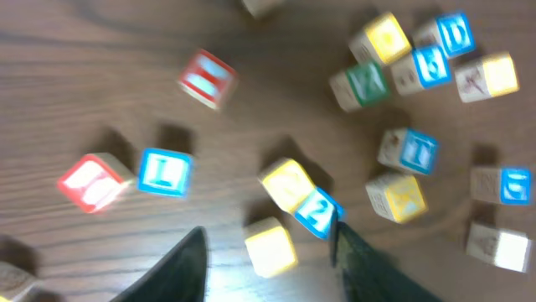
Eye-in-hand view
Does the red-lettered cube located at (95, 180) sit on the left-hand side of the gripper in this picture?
yep
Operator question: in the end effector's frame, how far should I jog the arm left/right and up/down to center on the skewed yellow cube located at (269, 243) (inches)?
It's 0.1 inches to the right and 3.0 inches down in the gripper's frame.
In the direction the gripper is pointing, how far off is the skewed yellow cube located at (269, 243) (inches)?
I'd say 3.3 inches.
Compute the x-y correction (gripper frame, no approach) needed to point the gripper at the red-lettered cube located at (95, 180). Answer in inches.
The in-plane displacement from the gripper axis to the red-lettered cube located at (95, 180) amounts to 4.5 inches to the left and 0.9 inches down.
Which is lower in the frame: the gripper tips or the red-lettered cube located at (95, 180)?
The gripper tips are lower in the frame.
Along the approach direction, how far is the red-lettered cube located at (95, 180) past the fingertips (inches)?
3.3 inches along the approach axis.
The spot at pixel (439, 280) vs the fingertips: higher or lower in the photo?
The spot at pixel (439, 280) is lower in the photo.
